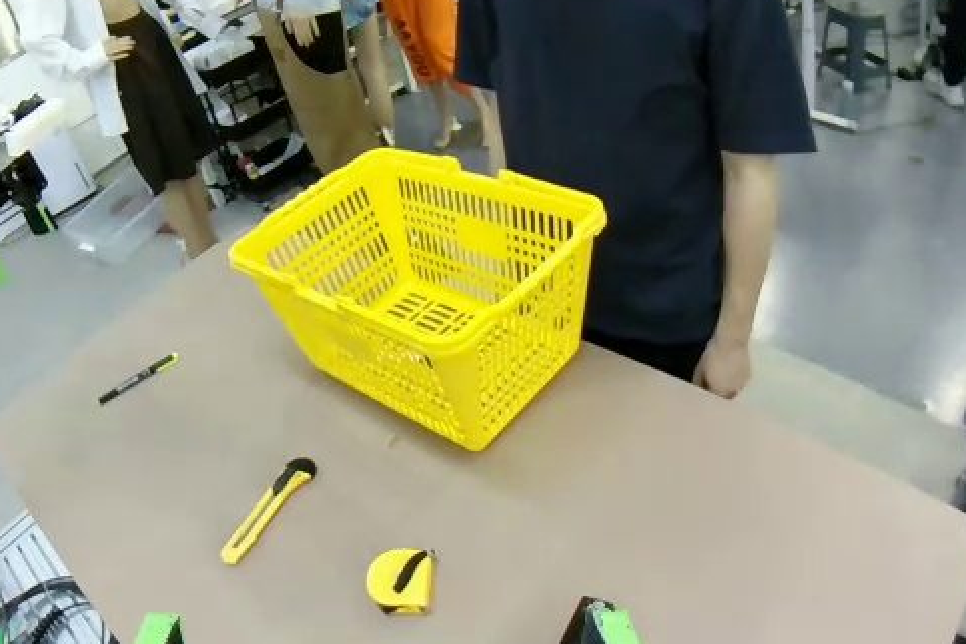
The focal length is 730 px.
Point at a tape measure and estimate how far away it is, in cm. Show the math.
Position in the image: (399, 578)
Opposite edges: (367, 580), (431, 580)
Apparent size = 431 - 367 = 64 px
Physical size: about 5.9 cm
Depth = focal length * physical size / apparent size = 730 * 5.9 / 64 = 67.3 cm
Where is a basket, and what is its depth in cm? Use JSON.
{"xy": [429, 281], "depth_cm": 95.0}
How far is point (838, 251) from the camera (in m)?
2.11
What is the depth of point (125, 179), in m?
3.72
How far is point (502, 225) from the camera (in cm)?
79.3
